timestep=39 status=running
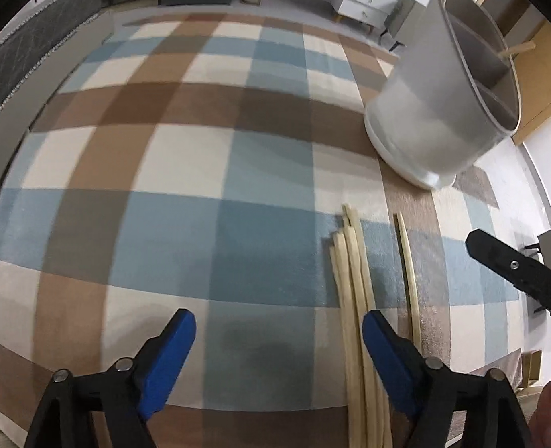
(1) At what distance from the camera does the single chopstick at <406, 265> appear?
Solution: ~168 mm.
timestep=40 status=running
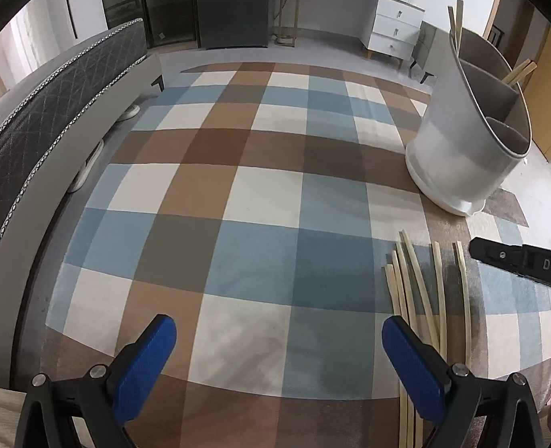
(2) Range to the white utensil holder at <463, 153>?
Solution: ~163 mm.
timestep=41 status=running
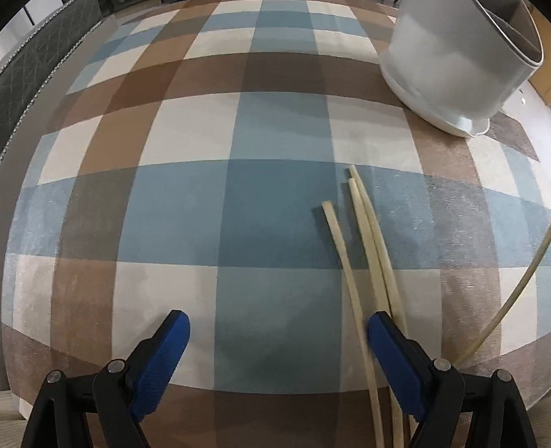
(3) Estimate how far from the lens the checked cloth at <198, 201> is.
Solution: ~135 mm.
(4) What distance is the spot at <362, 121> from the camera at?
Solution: ~158 mm.
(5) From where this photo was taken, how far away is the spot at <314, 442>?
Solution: ~90 mm.
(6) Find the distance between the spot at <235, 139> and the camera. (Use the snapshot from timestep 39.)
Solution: ~181 mm.
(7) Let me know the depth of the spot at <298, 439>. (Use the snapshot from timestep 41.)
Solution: ~91 mm.
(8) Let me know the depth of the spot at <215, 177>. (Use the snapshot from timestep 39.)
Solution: ~164 mm.
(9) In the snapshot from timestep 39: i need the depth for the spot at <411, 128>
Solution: ~162 mm.
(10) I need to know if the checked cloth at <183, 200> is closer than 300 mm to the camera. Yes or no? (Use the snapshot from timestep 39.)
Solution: Yes.
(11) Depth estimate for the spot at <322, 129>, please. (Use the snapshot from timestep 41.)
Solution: ~154 mm.
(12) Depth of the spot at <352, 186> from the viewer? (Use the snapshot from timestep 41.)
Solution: ~136 mm.
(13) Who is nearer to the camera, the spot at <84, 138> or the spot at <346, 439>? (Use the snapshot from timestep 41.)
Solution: The spot at <346, 439>.
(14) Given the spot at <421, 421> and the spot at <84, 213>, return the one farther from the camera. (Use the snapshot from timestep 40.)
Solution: The spot at <84, 213>.
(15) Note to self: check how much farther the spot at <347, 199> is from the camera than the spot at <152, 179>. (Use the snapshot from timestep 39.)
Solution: ~26 mm.
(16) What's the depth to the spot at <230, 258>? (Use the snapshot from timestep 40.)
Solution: ~185 mm.
